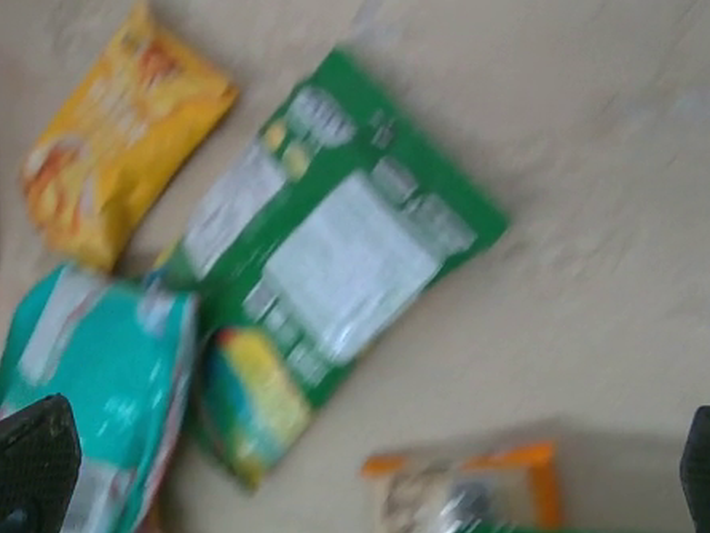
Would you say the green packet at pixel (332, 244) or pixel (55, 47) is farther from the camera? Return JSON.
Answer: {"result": "pixel (55, 47)"}
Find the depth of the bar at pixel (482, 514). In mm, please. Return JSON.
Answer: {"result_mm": 222}
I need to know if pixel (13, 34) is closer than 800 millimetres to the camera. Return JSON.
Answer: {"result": true}
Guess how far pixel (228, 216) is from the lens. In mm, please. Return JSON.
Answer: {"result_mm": 292}
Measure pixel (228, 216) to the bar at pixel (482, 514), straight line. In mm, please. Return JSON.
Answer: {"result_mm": 166}
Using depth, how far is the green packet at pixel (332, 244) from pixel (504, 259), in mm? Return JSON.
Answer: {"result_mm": 70}
